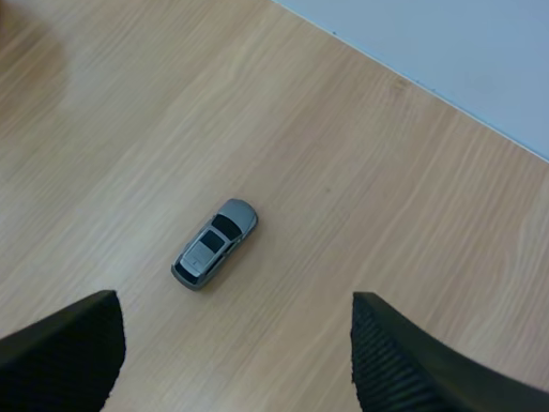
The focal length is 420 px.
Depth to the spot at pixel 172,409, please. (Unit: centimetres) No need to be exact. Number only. 26
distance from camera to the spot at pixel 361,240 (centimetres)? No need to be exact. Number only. 29
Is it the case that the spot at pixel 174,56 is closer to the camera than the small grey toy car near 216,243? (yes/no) No
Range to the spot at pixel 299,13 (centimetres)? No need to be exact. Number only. 35
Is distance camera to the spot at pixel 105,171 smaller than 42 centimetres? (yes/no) Yes
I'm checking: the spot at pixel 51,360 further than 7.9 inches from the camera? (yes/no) No
